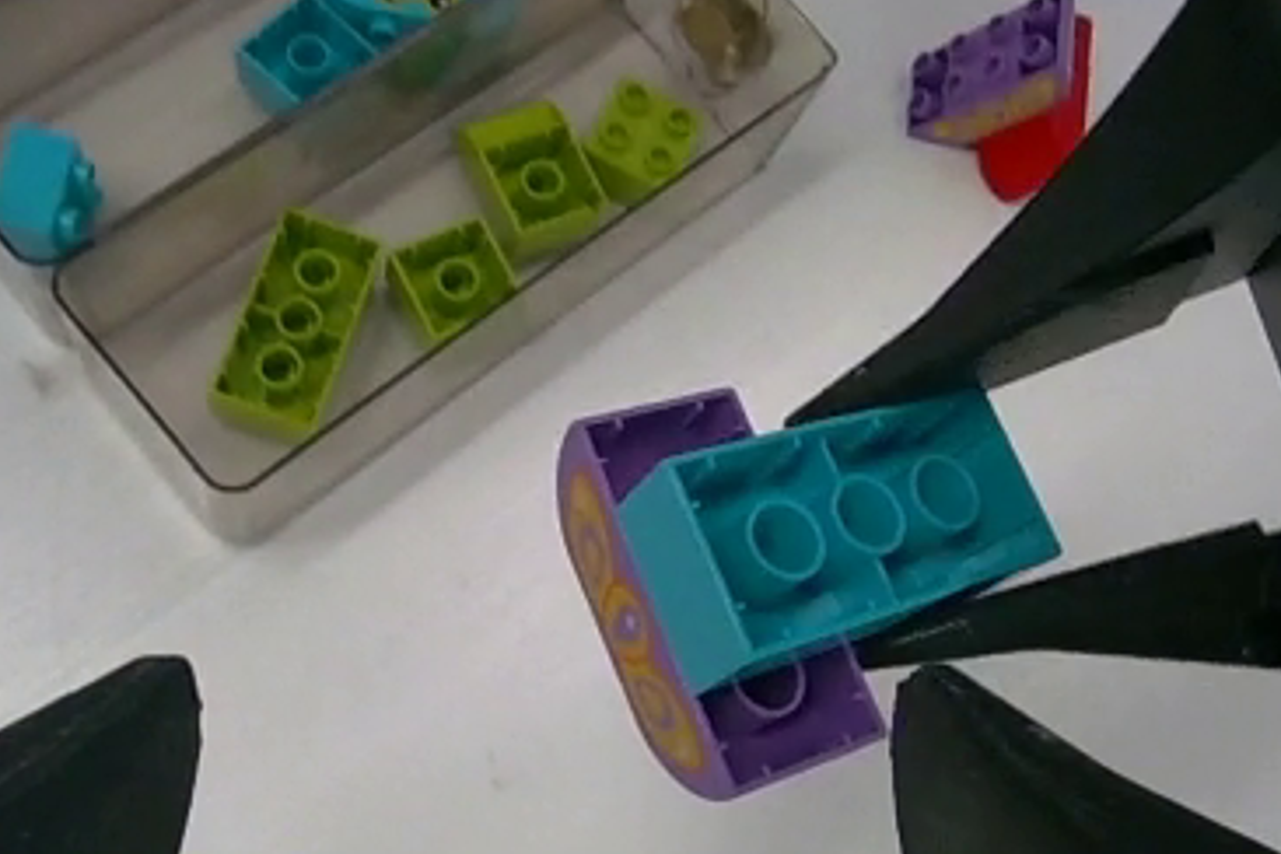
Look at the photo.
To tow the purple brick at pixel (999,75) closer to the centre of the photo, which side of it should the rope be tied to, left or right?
left
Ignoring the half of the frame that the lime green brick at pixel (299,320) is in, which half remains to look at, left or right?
right
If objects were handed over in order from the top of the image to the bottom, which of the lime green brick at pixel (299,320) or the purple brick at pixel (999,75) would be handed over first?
the purple brick
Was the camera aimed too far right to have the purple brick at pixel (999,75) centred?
no
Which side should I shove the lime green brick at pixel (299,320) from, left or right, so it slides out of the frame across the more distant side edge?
left
